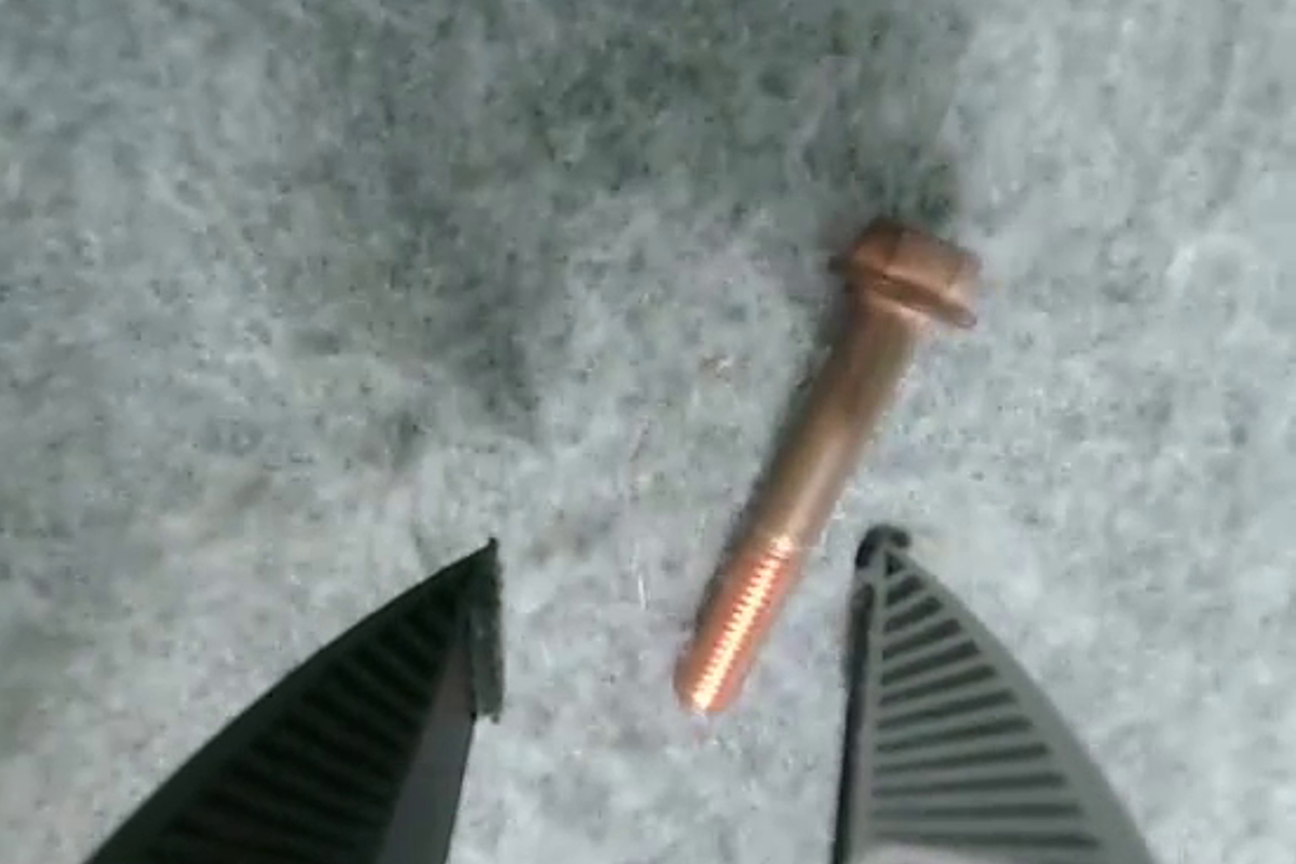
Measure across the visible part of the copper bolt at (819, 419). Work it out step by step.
Physical size ~ 6.2 cm
Opposite edges: (697, 613), (935, 238)
Size in pixels = sqrt((935 - 697)**2 + (613 - 238)**2) = 444 px
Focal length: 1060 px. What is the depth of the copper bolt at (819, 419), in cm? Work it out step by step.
Distance = focal length * physical size / size in pixels = 1060 * 6.2 / 444 = 14.8 cm
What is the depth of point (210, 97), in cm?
12.0
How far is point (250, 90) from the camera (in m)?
0.121
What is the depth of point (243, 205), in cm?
12.5
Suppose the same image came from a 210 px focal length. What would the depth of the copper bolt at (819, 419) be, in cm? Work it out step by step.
Distance = focal length * physical size / size in pixels = 210 * 6.2 / 444 = 2.9 cm
